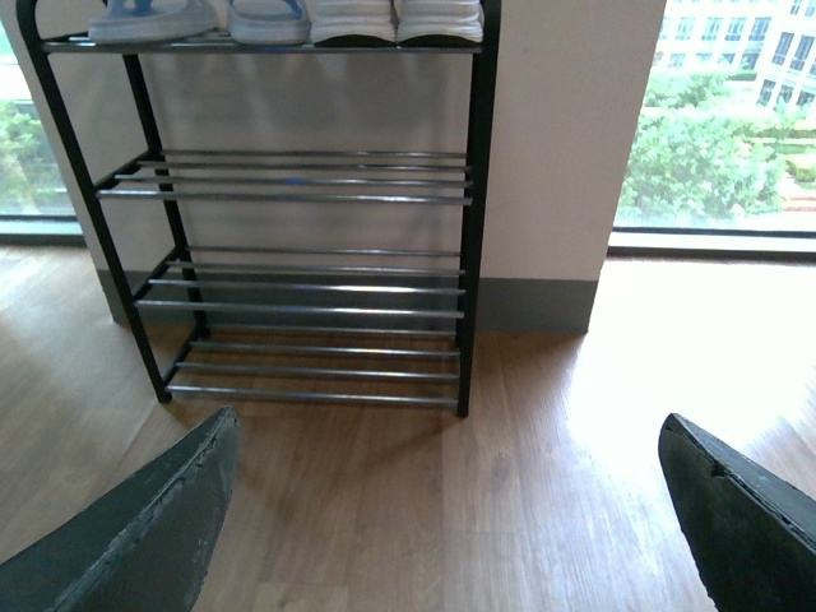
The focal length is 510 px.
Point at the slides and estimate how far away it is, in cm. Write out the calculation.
Position in the image: (152, 19)
Endpoints: (93, 21), (216, 21)
Span in the image = 216 − 93 = 123 px
Real span ≈ 12.8 cm
Distance = focal length × real span / span in the image = 510 × 12.8 / 123 = 53.1 cm
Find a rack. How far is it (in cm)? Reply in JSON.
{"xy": [474, 205], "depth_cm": 64.2}
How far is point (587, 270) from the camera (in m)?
0.944
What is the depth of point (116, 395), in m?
0.844
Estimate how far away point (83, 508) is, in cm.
66.6
